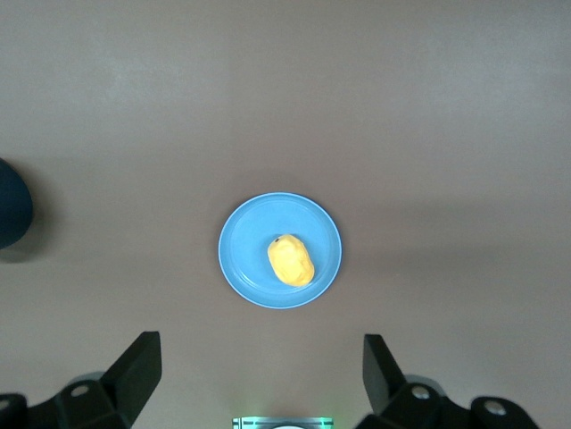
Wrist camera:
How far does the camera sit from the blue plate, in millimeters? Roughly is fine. It's roughly 555mm from the lens.
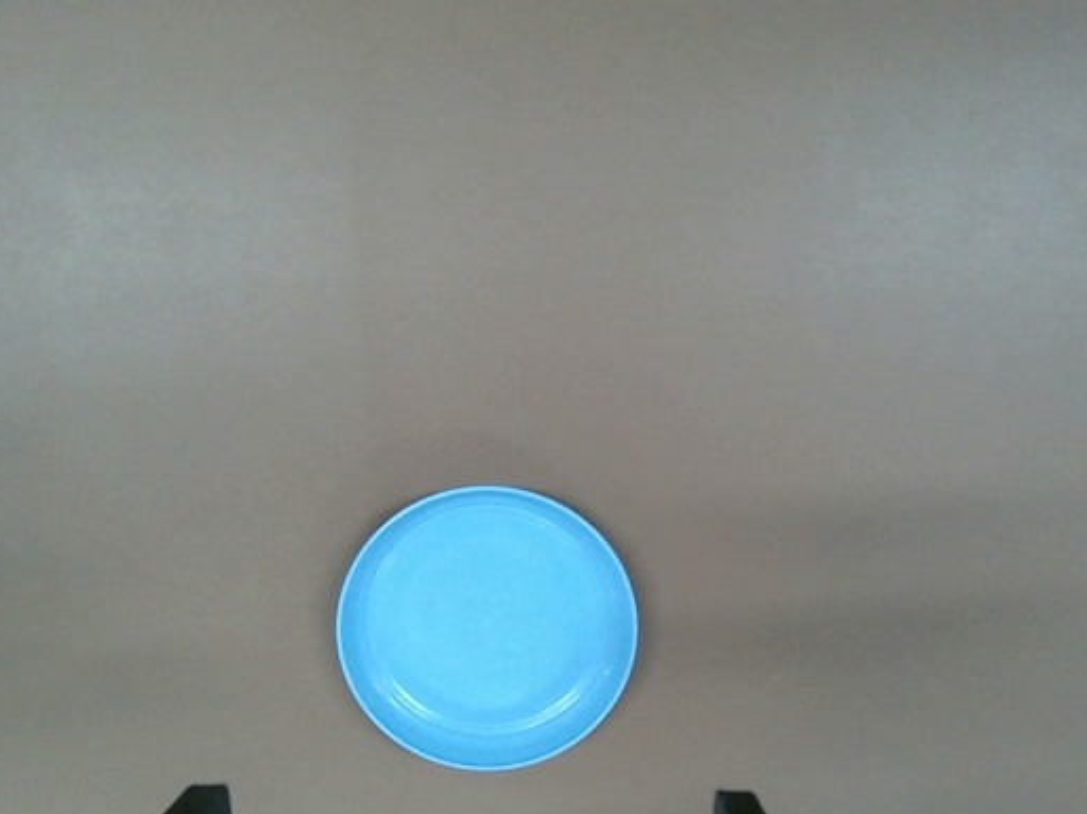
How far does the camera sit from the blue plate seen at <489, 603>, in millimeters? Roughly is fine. It's roughly 549mm from the lens.
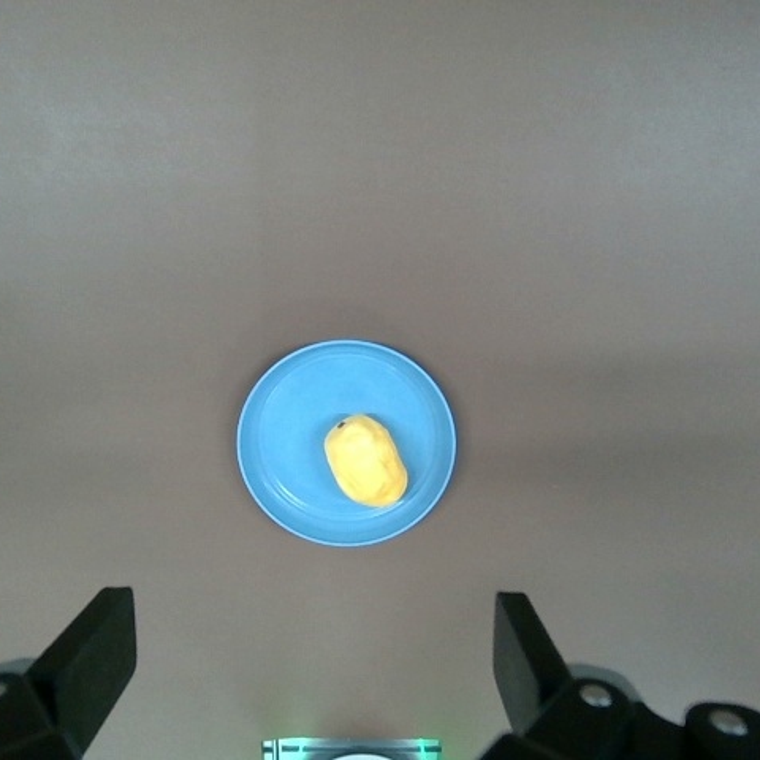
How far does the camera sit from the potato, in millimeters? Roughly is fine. It's roughly 529mm from the lens.
